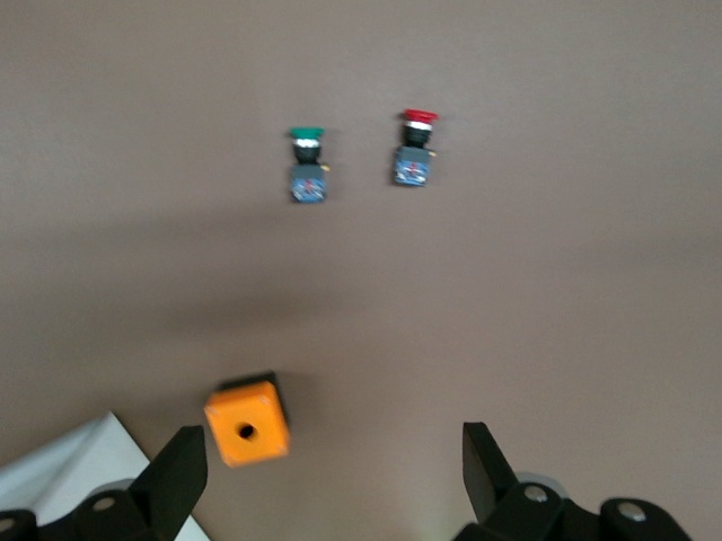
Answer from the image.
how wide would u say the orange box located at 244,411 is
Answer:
About 8.6 cm
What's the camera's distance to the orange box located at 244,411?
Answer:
About 49.9 cm
